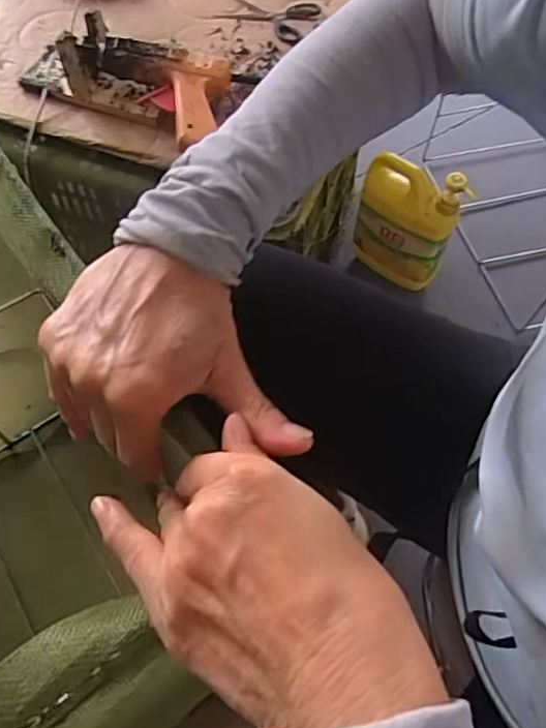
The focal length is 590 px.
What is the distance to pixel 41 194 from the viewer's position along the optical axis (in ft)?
2.372

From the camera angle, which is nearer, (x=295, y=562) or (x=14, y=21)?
(x=295, y=562)

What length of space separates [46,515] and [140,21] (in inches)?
26.91

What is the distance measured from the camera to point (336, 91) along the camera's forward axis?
0.302 metres

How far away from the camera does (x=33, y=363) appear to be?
0.912 meters

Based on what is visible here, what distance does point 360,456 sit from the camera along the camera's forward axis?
508mm

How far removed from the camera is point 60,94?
0.677 metres

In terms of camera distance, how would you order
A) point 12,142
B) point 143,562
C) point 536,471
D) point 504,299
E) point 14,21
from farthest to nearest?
point 504,299
point 14,21
point 12,142
point 536,471
point 143,562

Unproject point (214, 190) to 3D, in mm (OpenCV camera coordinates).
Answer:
(-29, -86, 274)

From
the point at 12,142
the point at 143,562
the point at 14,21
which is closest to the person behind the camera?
the point at 143,562

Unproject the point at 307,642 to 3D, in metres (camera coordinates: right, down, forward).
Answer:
(0.010, 0.082, 0.200)

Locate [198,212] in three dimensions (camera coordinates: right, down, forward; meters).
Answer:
(-0.036, -0.075, 0.272)

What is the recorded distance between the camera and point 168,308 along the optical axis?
0.878 ft

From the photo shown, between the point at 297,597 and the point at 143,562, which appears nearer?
the point at 297,597

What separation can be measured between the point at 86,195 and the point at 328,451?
1.461 feet

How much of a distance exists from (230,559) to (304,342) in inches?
11.49

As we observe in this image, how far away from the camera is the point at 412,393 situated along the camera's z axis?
1.609 ft

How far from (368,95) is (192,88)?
398 millimetres

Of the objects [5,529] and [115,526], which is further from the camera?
[5,529]

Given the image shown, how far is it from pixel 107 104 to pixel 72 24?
0.662ft

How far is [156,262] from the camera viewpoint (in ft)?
0.897

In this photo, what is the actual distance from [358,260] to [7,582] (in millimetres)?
687

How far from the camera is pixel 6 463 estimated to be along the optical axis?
0.836m
